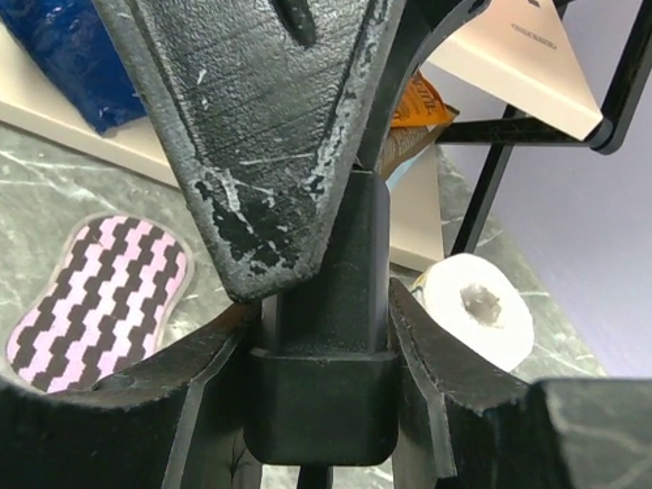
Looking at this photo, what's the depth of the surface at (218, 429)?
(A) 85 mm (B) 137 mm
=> (A) 85 mm
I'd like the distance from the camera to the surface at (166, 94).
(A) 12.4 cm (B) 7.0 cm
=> (B) 7.0 cm
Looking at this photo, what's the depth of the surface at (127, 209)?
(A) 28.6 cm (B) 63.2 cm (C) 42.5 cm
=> (C) 42.5 cm
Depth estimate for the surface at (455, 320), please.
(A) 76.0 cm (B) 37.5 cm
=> (B) 37.5 cm
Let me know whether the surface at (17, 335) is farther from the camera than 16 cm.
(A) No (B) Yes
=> (B) Yes
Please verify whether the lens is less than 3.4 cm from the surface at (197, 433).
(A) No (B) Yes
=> (A) No
